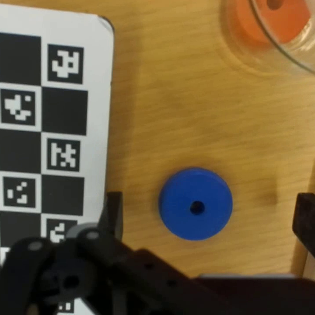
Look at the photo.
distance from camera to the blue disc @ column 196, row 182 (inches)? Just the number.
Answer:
6.3
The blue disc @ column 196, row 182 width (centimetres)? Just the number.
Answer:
3.8
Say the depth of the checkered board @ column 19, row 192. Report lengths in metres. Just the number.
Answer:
0.151
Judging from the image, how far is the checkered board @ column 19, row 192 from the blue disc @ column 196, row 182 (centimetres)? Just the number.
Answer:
8.5
